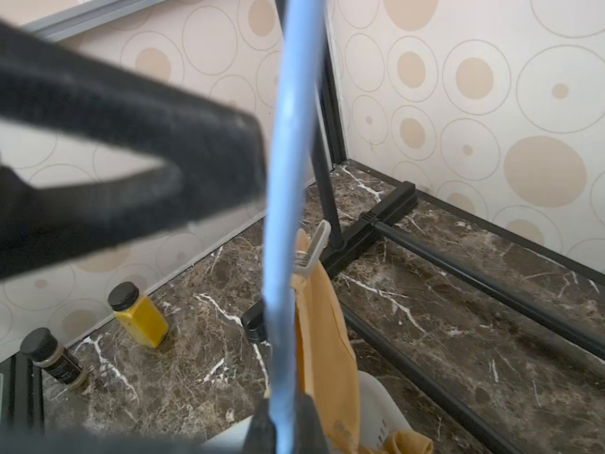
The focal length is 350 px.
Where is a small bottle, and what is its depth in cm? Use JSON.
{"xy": [136, 313], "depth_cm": 52.0}
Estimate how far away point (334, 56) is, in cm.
72.7
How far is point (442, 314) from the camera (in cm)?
47.9
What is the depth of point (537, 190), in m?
0.51
